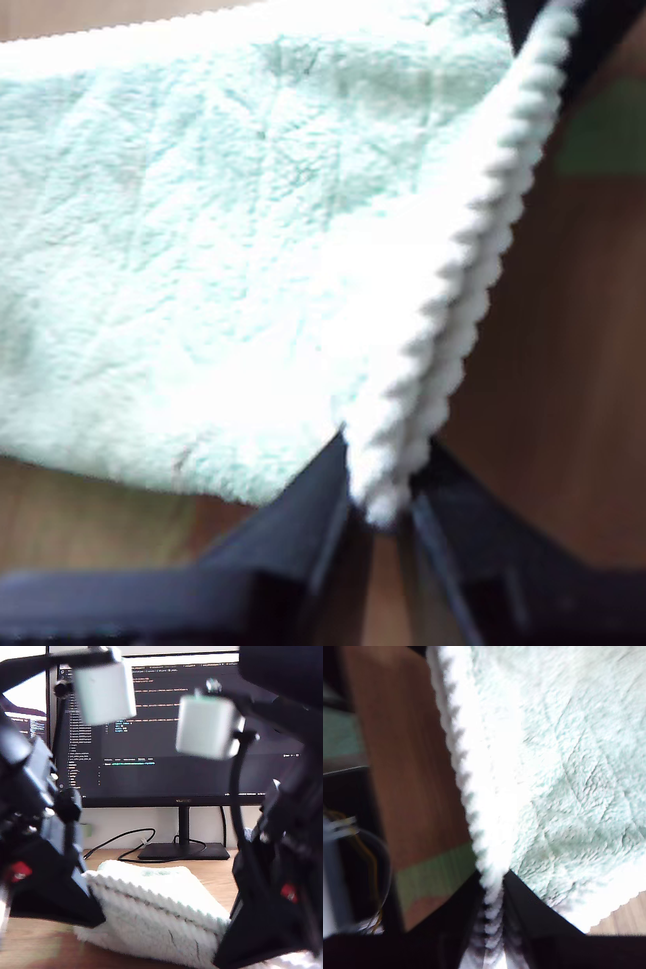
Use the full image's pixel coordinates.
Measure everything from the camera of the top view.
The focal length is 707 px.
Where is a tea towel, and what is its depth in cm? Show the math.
Location: (141, 270)
Edges: (138, 487), (235, 8)
Span in pixels = sqrt((235 - 138)^2 + (487 - 8)^2) = 489 px
Physical span ≈ 13.7 cm
Distance = focal length * physical span / span in pixels = 707 * 13.7 / 489 = 19.8 cm
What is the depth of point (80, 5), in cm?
25.7
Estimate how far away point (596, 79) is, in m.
0.157
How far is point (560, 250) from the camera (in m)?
0.155
